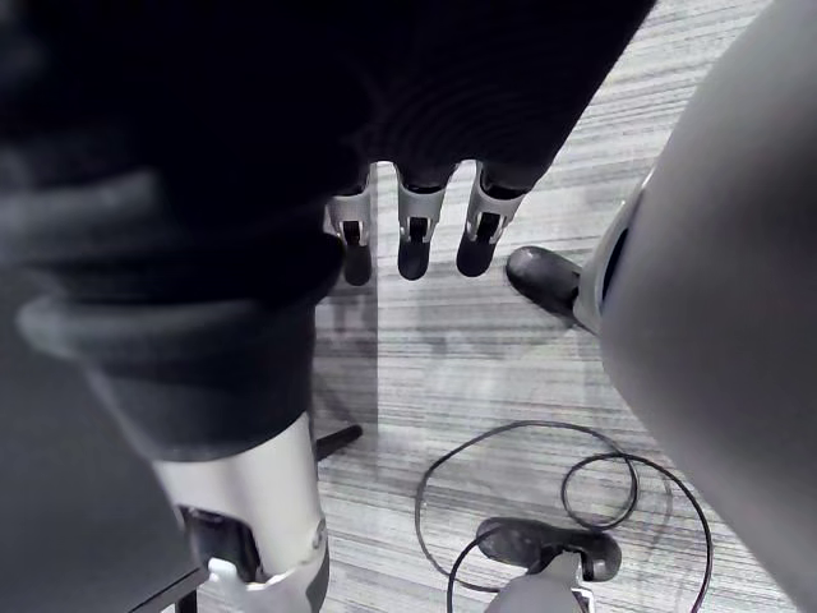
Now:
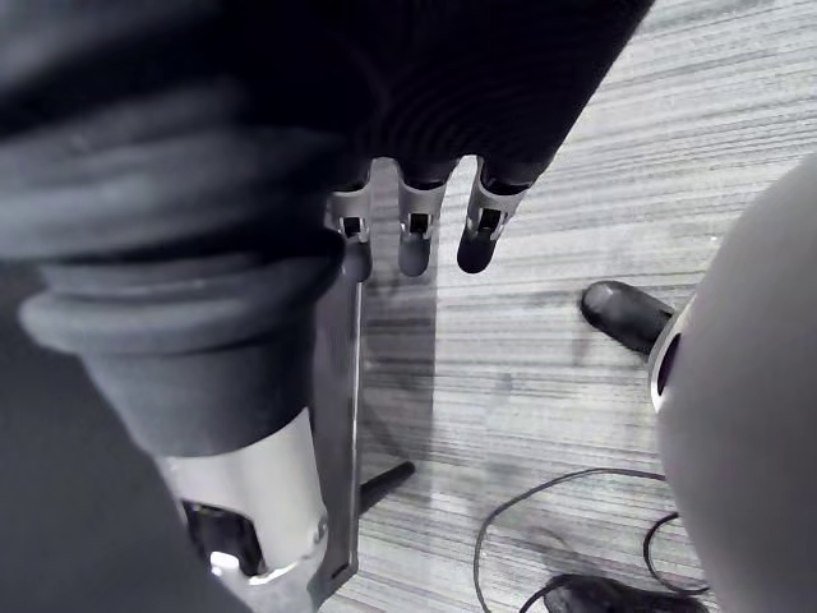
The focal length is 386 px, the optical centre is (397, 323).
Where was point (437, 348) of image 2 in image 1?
[379, 316]
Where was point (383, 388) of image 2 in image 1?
[331, 357]
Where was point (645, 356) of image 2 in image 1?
[562, 316]
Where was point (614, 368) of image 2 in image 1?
[535, 329]
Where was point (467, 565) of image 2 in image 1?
[411, 515]
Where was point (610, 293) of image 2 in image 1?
[531, 257]
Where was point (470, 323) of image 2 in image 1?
[408, 291]
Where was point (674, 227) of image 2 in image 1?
[588, 194]
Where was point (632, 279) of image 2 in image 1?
[551, 244]
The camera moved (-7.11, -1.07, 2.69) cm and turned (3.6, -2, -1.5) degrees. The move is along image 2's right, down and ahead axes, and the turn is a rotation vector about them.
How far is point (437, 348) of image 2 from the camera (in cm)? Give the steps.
Match in image 1: (379, 316)
Lens distortion: small
Without the rotation = (379, 316) rotated by (-3.6, 2, 1.5) degrees = (392, 340)
Disparity in x = 392 − 437 = -45 px
Pixels from centre = 392 − 397 = -5 px
Depth = (focal length × move right − pixels from centre × move ahead) ÷ disparity = (386 × (-7.11) − (-5) × 2.69) ÷ (-45) = (-2744.46 − (-13.45)) ÷ (-45) = -2731.01 ÷ (-45) = 60.7 cm
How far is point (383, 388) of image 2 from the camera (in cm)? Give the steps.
Match in image 1: (331, 357)
Lens distortion: small
Without the rotation = (331, 357) rotated by (-3.6, 2, 1.5) degrees = (343, 380)
Disparity in x = 343 − 383 = -40 px
Pixels from centre = 343 − 397 = -54 px
Depth = (focal length × move right − pixels from centre × move ahead) ÷ disparity = (386 × (-7.11) − (-54) × 2.69) ÷ (-40) = (-2744.46 − (-145.26)) ÷ (-40) = -2599.2 ÷ (-40) = 65.0 cm
